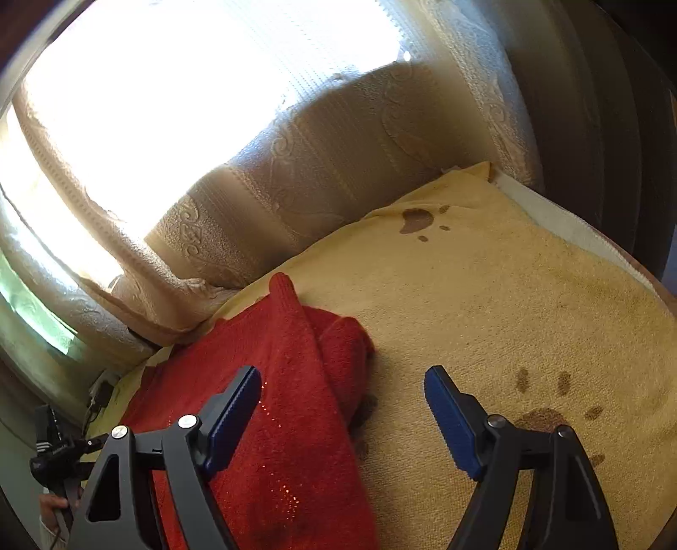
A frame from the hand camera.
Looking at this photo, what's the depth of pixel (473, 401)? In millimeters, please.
82 millimeters
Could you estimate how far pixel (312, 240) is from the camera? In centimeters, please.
34.3 centimeters
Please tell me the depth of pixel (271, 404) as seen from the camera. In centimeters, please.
14.3 centimeters
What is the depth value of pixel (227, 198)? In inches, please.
11.6 inches
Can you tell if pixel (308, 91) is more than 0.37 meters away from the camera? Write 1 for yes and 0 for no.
0
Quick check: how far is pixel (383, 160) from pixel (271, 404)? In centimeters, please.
29.6 centimeters
